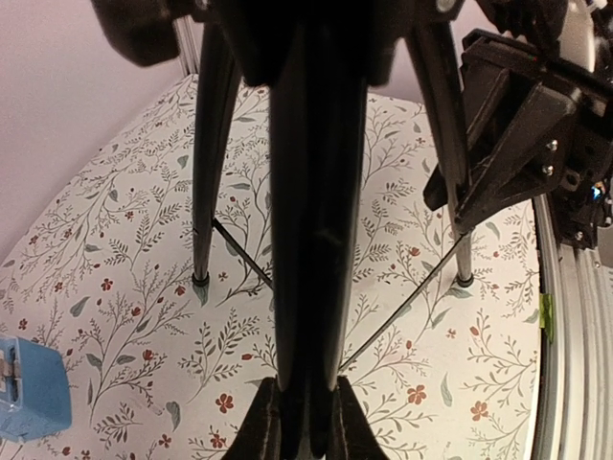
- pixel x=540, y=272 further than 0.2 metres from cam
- yes
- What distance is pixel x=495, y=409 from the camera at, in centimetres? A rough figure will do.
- Pixel x=495, y=409 sits about 23 centimetres away.
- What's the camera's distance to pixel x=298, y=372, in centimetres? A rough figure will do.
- Approximately 7 centimetres.
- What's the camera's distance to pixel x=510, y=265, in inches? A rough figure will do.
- About 13 inches.
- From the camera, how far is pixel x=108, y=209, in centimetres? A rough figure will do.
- Pixel x=108, y=209 sits about 41 centimetres away.
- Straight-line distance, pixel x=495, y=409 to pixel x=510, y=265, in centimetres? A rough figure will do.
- I get 16 centimetres.
